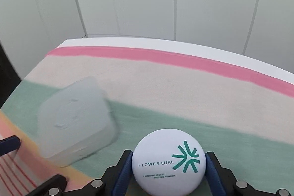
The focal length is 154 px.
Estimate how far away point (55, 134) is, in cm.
11.3
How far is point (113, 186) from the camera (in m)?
0.074
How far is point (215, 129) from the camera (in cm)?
14.3
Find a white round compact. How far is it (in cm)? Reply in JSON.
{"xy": [167, 169], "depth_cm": 10.1}
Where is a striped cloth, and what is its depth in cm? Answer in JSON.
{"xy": [241, 98], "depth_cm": 16.7}
